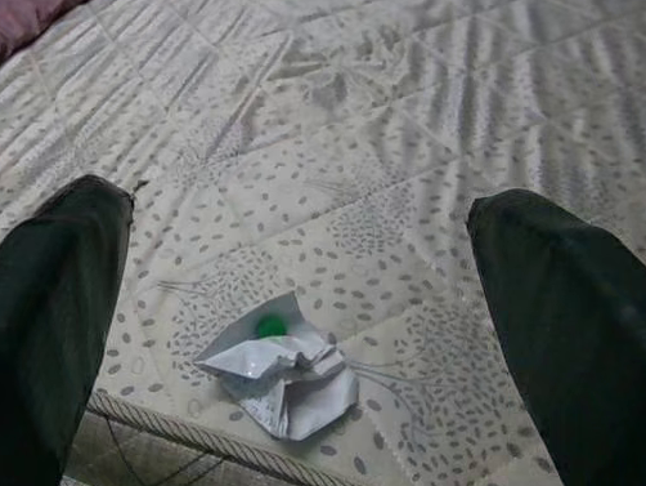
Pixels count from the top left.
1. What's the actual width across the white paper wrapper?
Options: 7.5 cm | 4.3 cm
7.5 cm
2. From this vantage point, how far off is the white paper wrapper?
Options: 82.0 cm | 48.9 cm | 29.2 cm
29.2 cm
